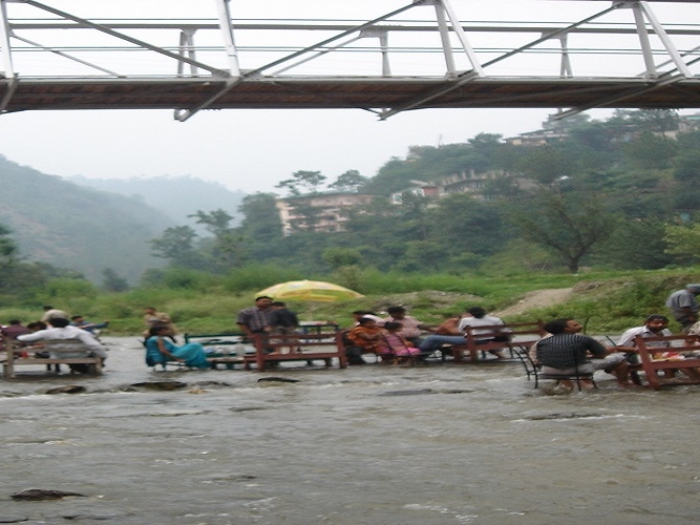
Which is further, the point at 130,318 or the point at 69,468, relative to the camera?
the point at 130,318

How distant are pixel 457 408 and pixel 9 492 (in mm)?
6261

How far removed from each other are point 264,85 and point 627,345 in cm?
529

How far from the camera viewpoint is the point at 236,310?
5300cm

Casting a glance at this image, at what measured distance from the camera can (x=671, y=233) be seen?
64.4 m

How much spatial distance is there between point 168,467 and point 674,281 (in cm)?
2783

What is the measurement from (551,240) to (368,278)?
18070 mm

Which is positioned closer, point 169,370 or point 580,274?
point 169,370

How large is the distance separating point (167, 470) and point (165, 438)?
6.47ft

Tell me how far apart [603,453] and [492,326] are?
10821mm

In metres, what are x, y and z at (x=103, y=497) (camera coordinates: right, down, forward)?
(-1.59, 1.52, 7.48)

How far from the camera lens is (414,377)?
689 inches

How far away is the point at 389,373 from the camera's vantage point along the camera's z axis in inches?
727

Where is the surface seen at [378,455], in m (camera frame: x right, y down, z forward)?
(0.22, 1.53, 9.41)

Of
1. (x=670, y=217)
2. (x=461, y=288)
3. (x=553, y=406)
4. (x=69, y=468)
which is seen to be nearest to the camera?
(x=69, y=468)

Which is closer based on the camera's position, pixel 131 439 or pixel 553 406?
pixel 131 439

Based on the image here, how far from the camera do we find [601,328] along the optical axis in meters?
31.9

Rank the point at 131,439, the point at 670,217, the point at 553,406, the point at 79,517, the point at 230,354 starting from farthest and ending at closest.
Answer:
the point at 670,217 → the point at 230,354 → the point at 553,406 → the point at 131,439 → the point at 79,517

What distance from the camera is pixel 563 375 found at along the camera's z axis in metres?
13.9

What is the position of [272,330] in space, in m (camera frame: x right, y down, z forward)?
(-1.33, 1.16, 20.07)

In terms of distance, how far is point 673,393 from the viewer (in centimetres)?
1351

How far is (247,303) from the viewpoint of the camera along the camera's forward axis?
2142 inches

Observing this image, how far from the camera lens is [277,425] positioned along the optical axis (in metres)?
11.5
